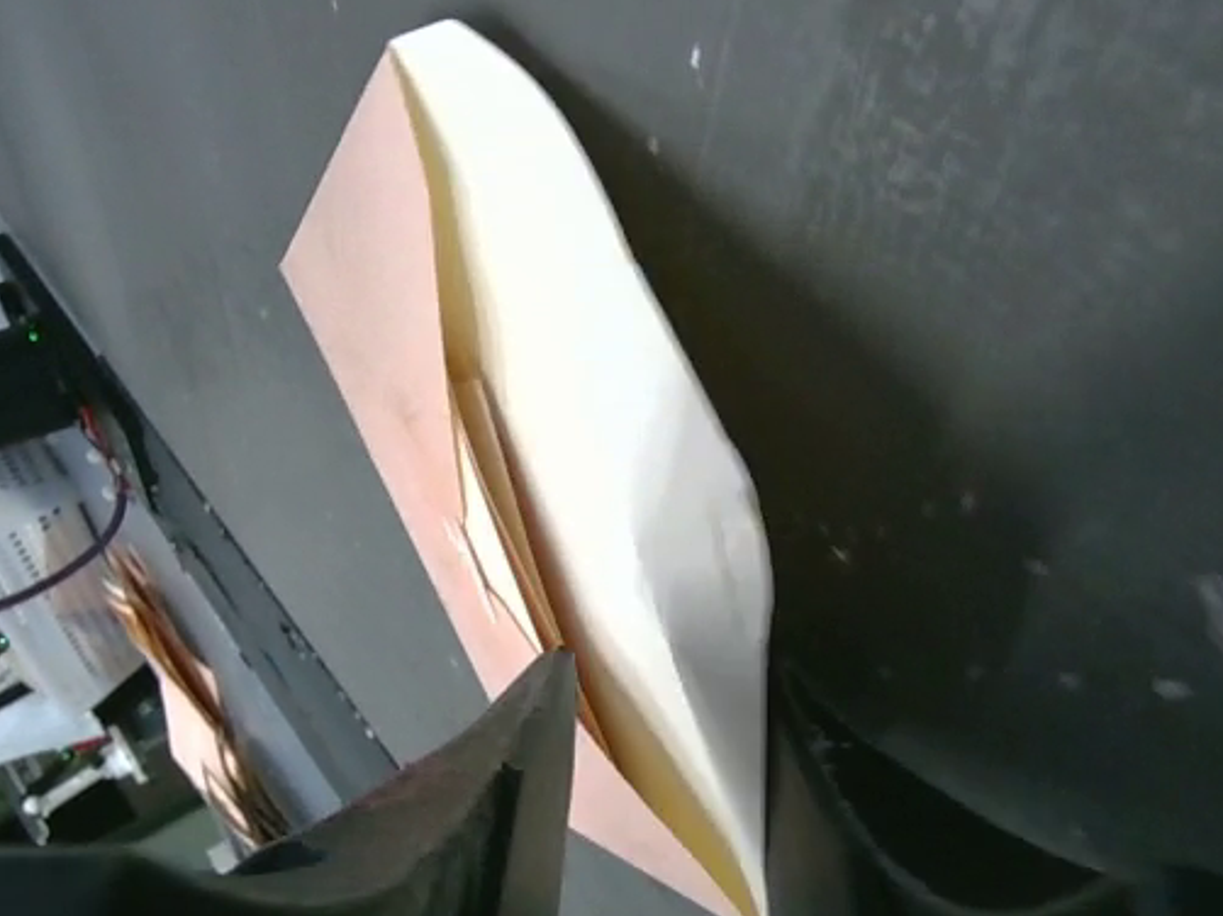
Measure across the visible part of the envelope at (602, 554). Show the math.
Real size ~ 13.8 cm
Opposite edges: (368, 86), (764, 877)
Size in the image = sqrt((764 - 368)**2 + (877 - 86)**2) = 885 px
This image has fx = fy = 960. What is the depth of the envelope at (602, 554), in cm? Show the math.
Distance from the camera = focal length * real size / size in the image = 960 * 13.8 / 885 = 15.0 cm
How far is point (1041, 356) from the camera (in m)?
0.09
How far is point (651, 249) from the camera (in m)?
0.13
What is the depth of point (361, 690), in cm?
38.0
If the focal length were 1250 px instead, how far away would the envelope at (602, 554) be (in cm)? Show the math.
Distance from the camera = focal length * real size / size in the image = 1250 * 13.8 / 885 = 19.5 cm
